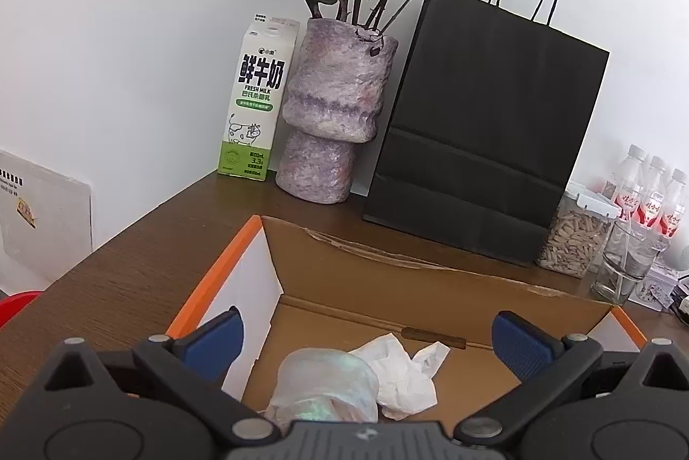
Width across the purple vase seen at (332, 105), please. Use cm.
12.6 centimeters or so.

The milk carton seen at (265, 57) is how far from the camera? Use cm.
Its depth is about 47.6 centimeters.

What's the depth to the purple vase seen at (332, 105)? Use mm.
The camera is 464 millimeters from the purple vase seen at (332, 105).

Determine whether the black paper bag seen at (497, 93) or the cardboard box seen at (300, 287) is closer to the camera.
the cardboard box

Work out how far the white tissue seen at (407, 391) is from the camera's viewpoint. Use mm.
The white tissue seen at (407, 391) sits about 223 millimeters away.

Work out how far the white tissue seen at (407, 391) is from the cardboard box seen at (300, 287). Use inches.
~4.8 inches

